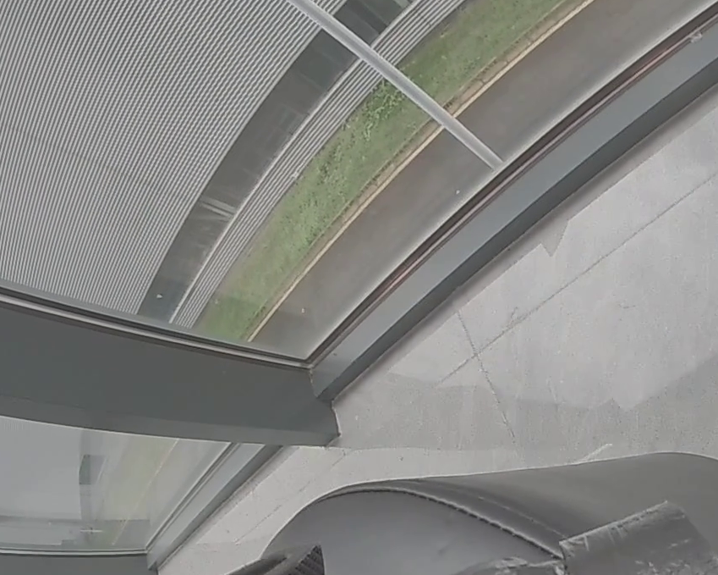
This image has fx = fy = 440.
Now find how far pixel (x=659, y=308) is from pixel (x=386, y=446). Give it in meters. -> 0.534
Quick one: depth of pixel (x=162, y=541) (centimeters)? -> 156.2
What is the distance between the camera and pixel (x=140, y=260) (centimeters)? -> 69.1
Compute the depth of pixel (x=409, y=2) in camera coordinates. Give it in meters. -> 0.477
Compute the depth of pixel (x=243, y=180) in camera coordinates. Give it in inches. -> 24.8
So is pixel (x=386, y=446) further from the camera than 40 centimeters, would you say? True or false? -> true
